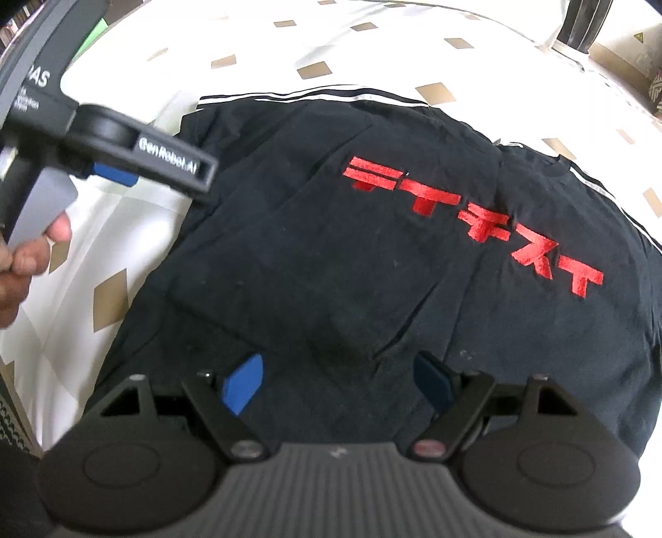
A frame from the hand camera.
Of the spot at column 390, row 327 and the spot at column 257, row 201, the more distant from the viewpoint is the spot at column 257, row 201.
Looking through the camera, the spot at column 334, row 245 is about 8.2 in away.
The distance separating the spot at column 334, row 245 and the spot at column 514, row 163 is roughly 7.0 in.
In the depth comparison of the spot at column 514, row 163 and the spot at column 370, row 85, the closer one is the spot at column 514, row 163.
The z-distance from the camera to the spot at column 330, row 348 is 7.2 in.
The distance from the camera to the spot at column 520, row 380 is 6.5 in.
